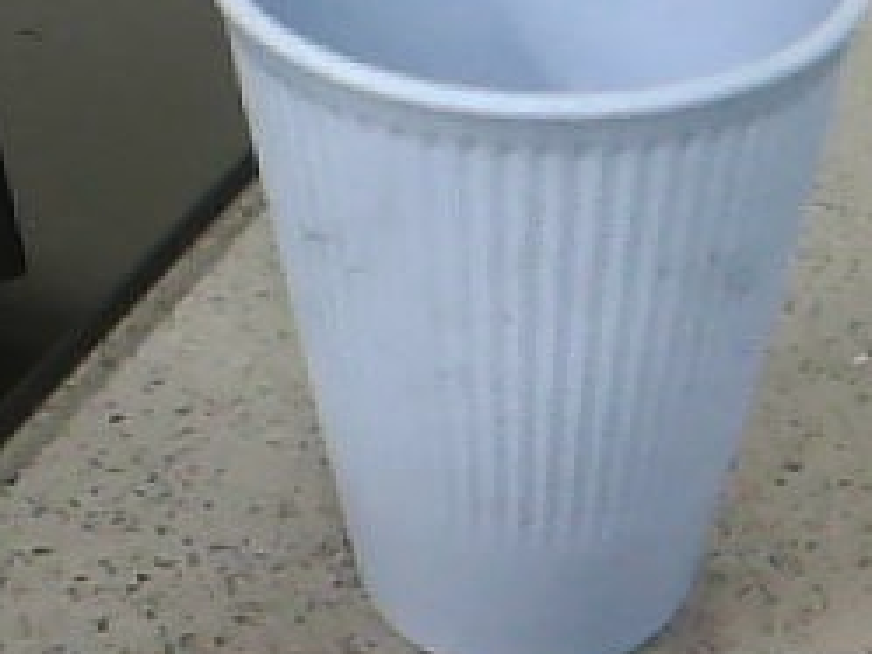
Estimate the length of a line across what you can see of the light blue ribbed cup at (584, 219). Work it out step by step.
Actual size ≈ 6.9 cm
Edges: (291, 294), (817, 160)
Size in pixels = √((817 - 291)² + (294 - 160)²) = 543 px
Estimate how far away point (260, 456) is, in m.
0.298
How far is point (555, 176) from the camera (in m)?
0.189
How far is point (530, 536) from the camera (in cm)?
23.5
